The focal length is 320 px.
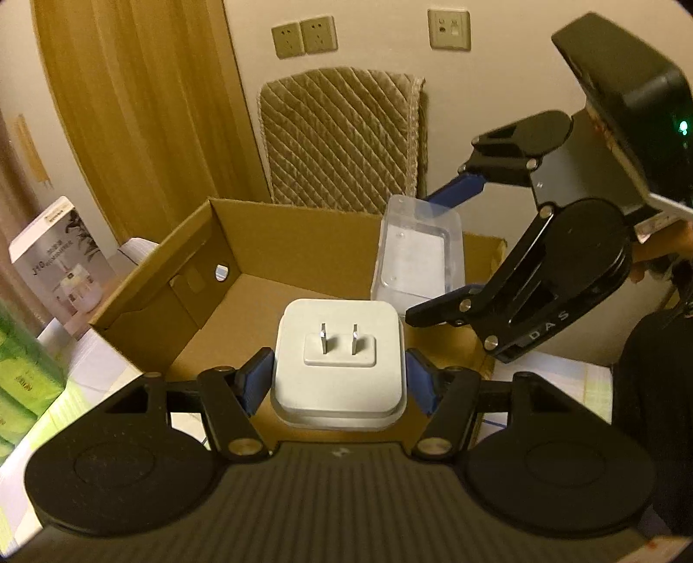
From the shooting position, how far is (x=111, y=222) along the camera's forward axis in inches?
21.00

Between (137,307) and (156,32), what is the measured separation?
61.8 cm

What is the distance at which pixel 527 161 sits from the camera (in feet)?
0.528

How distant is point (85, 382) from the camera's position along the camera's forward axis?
0.337 metres

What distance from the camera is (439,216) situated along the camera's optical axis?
0.220m

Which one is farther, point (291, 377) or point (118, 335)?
point (118, 335)

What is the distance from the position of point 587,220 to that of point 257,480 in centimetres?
15.3

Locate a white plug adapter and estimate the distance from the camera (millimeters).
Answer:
(338, 362), 130 millimeters

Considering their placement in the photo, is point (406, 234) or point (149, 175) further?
point (149, 175)

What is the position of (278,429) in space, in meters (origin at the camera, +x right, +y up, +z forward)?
(-0.059, -0.144, 0.277)

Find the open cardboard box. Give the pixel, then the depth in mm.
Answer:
(277,242), 371 mm

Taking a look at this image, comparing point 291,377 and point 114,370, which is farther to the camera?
point 114,370

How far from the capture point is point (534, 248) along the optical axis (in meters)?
0.134

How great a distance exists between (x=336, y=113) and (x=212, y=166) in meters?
0.346

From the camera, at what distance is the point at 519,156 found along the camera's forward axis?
0.171 meters

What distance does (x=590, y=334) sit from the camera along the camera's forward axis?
77.3 cm

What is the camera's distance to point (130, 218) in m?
0.573

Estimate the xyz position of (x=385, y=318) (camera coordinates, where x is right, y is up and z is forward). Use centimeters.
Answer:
(2.0, -1.9, 14.5)

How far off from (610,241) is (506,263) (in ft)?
0.181
